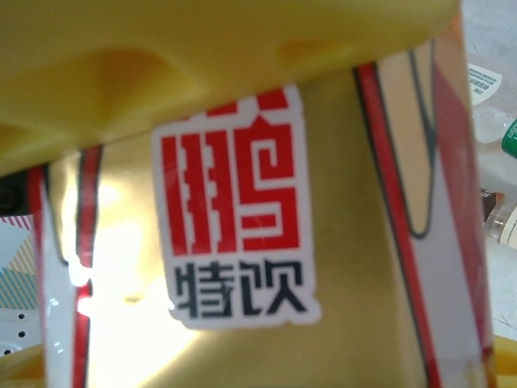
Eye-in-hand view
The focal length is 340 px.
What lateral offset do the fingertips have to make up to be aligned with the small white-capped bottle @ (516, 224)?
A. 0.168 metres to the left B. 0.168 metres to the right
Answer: B. 0.168 metres to the right
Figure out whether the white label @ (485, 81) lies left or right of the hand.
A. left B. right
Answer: B. right
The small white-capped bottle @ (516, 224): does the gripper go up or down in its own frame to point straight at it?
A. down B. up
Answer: A. down
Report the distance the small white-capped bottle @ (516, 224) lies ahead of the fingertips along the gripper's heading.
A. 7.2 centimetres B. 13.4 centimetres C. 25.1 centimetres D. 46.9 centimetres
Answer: B. 13.4 centimetres
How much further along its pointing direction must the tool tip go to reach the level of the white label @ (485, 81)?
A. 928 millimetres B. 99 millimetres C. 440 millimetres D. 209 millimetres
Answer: D. 209 millimetres
